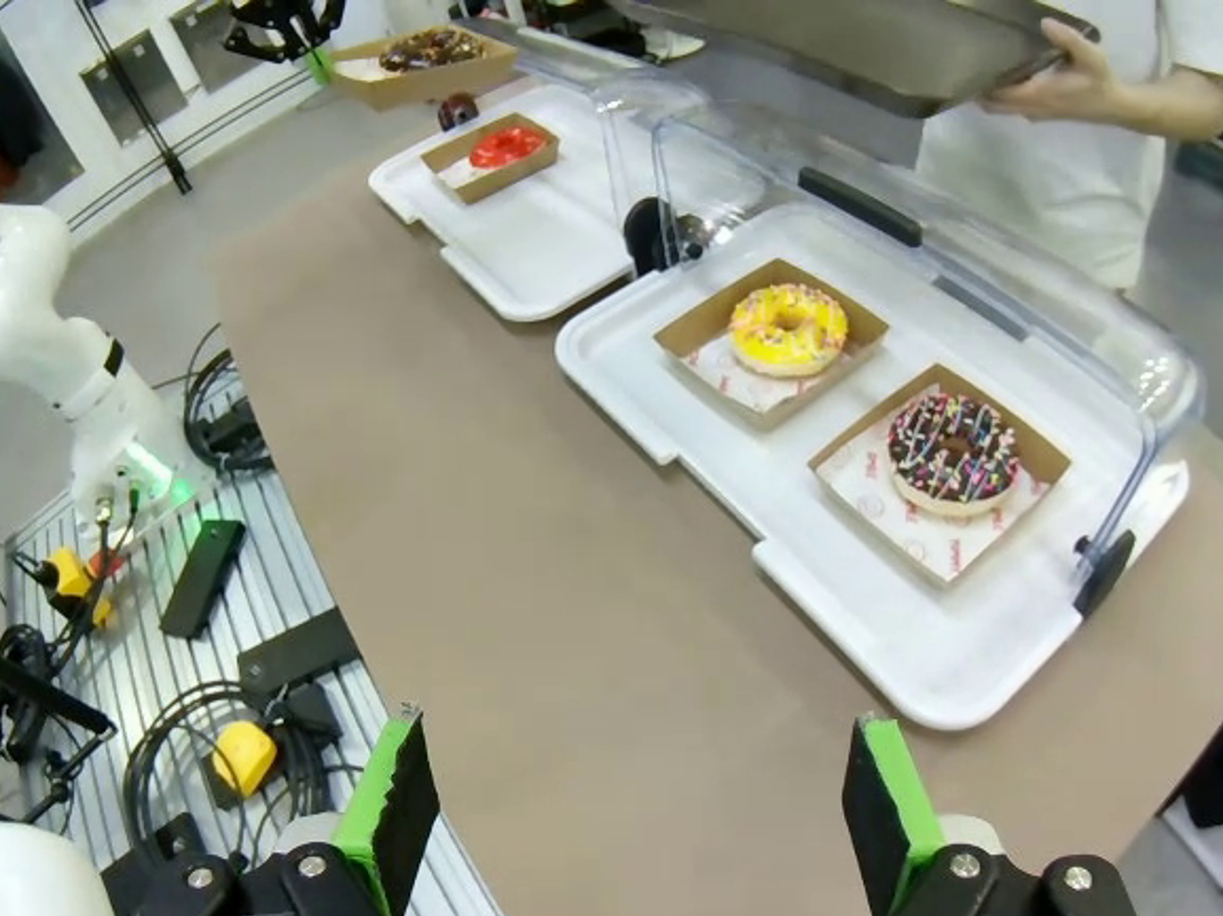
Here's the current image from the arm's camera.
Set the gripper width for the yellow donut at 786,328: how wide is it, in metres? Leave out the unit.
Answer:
0.093
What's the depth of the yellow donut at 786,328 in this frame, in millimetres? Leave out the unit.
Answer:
589
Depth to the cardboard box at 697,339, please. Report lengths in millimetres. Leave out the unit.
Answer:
621
